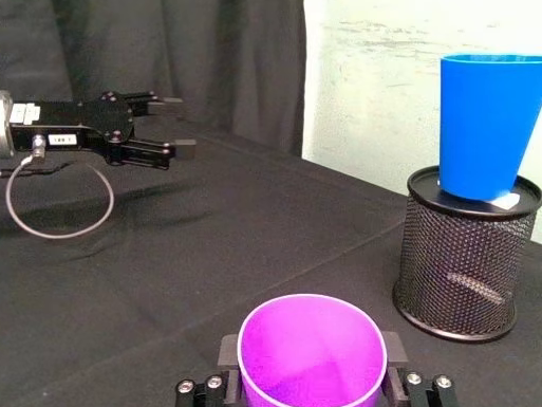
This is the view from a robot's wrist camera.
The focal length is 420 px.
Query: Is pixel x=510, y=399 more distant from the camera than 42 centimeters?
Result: no
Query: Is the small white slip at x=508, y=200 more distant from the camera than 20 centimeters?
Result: yes
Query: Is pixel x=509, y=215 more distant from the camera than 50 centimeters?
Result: no
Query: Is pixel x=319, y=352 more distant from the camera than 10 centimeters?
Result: yes
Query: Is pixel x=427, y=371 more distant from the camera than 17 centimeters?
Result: yes
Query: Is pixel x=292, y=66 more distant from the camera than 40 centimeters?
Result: yes
